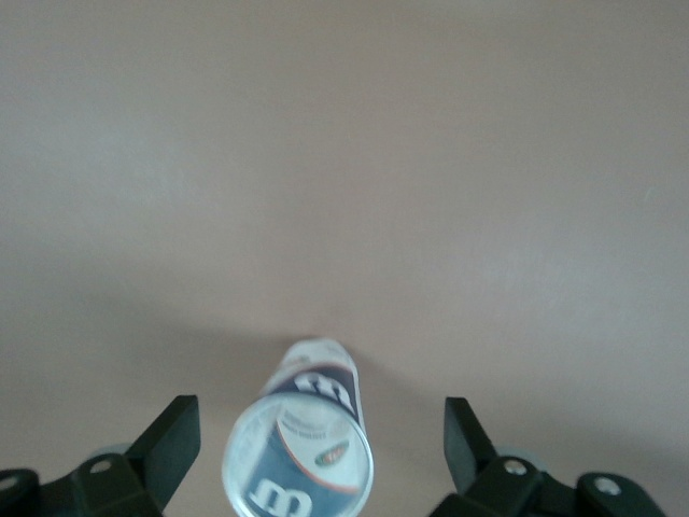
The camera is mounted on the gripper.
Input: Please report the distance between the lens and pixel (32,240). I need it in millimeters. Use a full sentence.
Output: The z-distance from the camera to pixel (32,240) is 418 millimeters.
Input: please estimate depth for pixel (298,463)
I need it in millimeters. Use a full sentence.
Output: Relative to the camera, pixel (298,463) sits at a depth of 260 millimeters.
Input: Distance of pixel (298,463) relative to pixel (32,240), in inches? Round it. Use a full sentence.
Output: Taking depth into account, pixel (32,240) and pixel (298,463) are 14 inches apart.
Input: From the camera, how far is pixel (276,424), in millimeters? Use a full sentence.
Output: From where the picture was taken, pixel (276,424) is about 264 millimeters away.
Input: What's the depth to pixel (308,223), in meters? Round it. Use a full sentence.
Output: The distance between the lens and pixel (308,223) is 0.42 meters.
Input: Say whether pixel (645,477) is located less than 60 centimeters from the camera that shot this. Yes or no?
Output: Yes
